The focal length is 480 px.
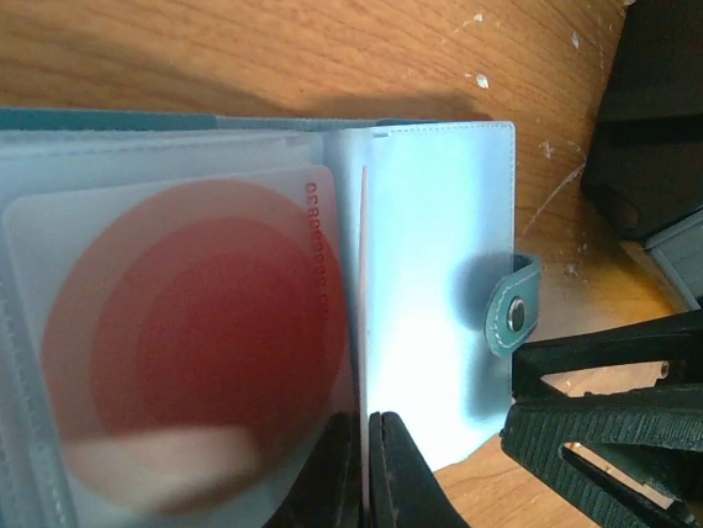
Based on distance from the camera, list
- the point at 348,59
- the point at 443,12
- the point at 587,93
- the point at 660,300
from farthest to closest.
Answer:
the point at 660,300 > the point at 587,93 > the point at 443,12 > the point at 348,59

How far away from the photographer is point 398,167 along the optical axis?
10.7cm

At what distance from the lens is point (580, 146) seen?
0.199 m

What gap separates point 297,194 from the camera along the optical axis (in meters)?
0.089

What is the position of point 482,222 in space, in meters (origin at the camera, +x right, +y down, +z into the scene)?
(0.035, -0.011, 0.130)

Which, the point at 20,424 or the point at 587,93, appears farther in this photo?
the point at 587,93

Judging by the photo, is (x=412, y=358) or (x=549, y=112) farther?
(x=549, y=112)

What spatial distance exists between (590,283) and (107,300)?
21.2cm

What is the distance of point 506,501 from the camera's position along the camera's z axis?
0.629ft

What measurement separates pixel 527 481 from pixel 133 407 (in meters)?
0.182

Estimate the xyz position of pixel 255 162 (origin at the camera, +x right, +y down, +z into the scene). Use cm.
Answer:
(-1.6, -1.7, 8.3)

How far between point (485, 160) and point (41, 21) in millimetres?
98

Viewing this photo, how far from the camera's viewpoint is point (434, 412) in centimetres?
13.0

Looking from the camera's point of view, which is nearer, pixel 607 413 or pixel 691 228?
pixel 607 413

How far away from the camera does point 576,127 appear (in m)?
0.196

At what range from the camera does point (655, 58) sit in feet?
0.637

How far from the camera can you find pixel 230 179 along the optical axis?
0.262ft

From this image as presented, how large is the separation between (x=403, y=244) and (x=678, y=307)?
20.1 centimetres

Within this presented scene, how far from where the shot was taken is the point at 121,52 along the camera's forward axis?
0.262ft

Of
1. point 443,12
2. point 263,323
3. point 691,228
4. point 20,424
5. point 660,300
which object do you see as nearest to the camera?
point 20,424

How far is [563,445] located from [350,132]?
9.9cm

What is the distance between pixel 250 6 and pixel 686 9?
7.56 inches

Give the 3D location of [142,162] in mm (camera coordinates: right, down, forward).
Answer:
(-31, -15, 71)
